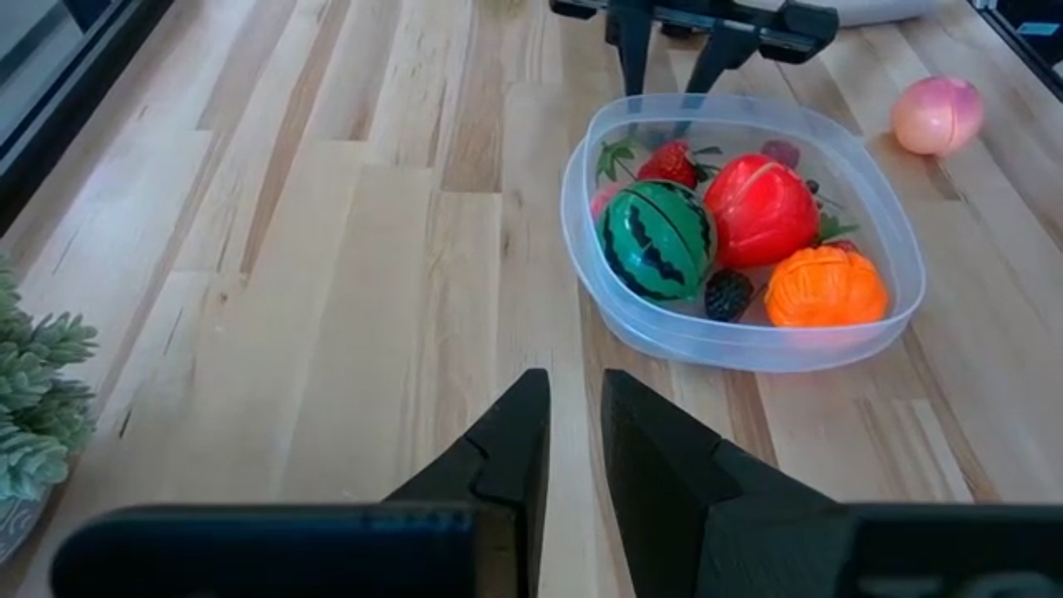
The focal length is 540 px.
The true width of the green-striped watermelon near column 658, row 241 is 4.8 cm.
